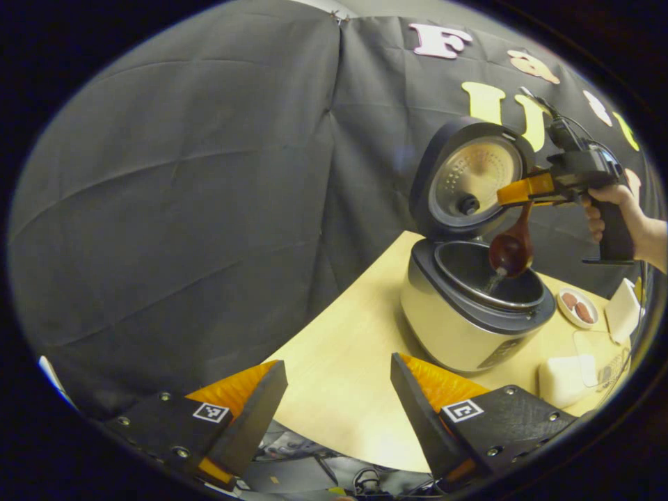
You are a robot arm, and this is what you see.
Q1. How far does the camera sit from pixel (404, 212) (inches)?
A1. 35.0 inches

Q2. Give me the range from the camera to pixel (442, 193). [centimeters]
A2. 35.1 centimeters

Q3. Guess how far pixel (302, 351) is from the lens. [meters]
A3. 0.344 meters

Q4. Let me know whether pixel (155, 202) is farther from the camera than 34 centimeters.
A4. yes

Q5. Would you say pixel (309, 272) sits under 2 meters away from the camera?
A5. yes

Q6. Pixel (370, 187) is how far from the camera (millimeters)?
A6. 901 millimeters

